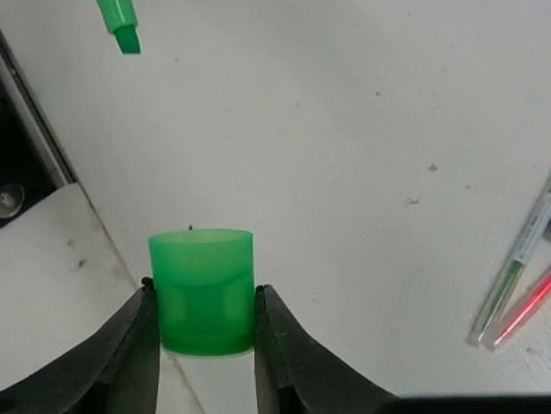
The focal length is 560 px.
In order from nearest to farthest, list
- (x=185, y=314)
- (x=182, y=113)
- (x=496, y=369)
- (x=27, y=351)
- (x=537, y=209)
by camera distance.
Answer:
(x=185, y=314)
(x=496, y=369)
(x=537, y=209)
(x=27, y=351)
(x=182, y=113)

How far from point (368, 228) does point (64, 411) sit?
30.8 cm

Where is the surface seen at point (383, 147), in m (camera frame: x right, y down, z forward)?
(0.072, -0.040, 0.385)

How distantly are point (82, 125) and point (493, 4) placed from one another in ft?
1.060

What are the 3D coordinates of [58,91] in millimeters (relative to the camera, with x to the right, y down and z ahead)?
(-184, -99, 463)

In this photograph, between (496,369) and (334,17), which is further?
(334,17)

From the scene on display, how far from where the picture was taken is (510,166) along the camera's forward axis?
0.364 metres

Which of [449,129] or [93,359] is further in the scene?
[449,129]

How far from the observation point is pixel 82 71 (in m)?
0.468

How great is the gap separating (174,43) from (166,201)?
0.479ft

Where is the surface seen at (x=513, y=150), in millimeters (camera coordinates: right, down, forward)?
(150, -36, 368)

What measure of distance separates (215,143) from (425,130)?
147 millimetres

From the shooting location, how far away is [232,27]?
456 millimetres

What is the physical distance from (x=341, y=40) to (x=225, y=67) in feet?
0.297

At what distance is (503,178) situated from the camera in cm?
36.1

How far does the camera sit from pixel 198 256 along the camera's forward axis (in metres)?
0.132

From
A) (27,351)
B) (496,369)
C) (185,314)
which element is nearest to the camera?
(185,314)

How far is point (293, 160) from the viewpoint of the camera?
39.3 centimetres

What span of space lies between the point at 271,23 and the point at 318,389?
40.8 centimetres

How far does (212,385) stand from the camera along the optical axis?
337 mm

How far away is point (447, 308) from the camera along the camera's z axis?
333 mm

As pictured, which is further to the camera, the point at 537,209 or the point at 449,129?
the point at 449,129

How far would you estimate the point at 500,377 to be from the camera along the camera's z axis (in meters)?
0.312
